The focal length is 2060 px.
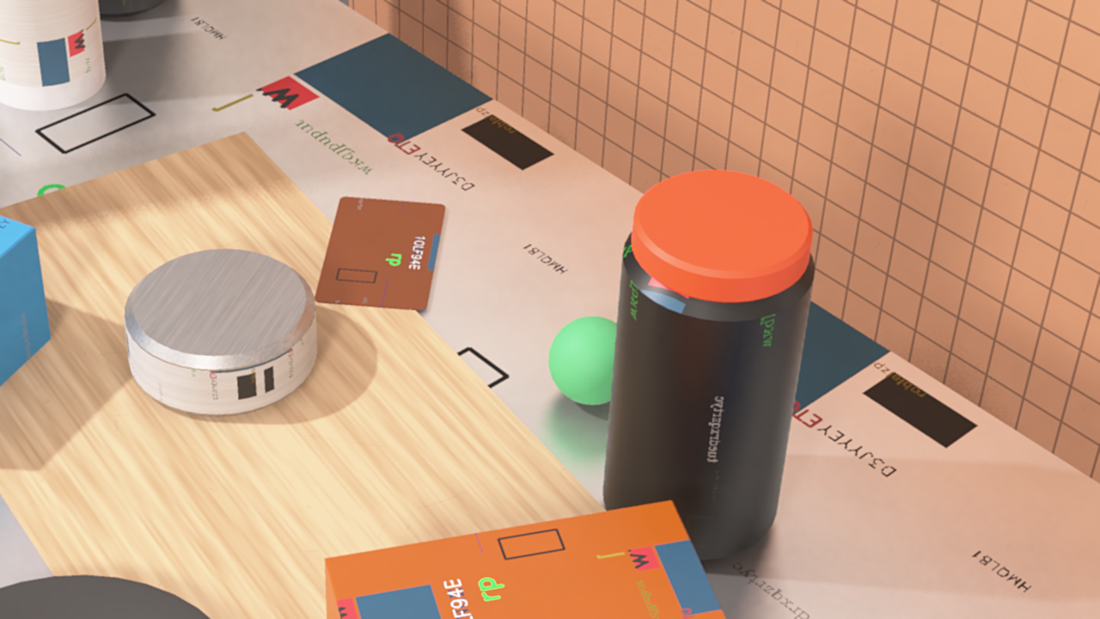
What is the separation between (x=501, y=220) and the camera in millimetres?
1040

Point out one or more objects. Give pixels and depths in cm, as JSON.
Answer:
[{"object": "can", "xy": [221, 332], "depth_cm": 90.6}, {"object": "jar", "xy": [709, 354], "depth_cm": 78.2}]

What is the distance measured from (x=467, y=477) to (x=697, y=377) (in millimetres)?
145

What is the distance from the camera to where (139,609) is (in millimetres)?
807

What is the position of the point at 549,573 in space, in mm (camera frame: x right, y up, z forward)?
(0, -97, 754)

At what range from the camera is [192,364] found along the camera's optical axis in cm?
89.3

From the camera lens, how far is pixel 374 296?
98.5 centimetres

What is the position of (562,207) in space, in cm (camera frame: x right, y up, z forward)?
(0.6, 5.2, 105.1)

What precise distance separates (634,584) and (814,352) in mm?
250

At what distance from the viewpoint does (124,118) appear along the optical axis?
1.10 meters

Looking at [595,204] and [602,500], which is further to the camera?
[595,204]

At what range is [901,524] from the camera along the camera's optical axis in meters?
0.88

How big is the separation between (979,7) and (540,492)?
45.1 centimetres

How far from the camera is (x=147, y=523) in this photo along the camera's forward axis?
2.828ft

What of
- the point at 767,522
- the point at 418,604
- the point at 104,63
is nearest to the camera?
the point at 418,604

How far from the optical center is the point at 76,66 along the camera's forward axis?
1.09m

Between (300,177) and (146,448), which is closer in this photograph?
(146,448)

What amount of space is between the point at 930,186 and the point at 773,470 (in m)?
0.46
